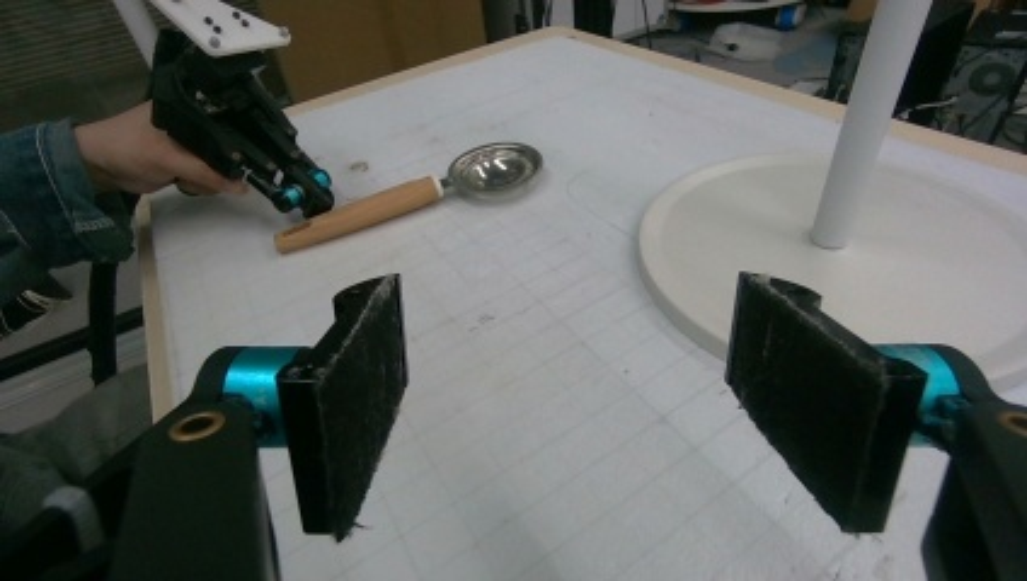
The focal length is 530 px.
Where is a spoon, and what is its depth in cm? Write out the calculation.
Pixel: (388, 206)
Edges: (304, 220), (540, 159)
Apparent size = sqrt((540 - 304)**2 + (220 - 159)**2) = 244 px
True size ~ 18.0 cm
Depth = focal length * true size / apparent size = 530 * 18.0 / 244 = 39.1 cm
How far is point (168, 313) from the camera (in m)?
0.33
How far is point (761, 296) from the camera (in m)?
0.09
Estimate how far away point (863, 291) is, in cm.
26.0
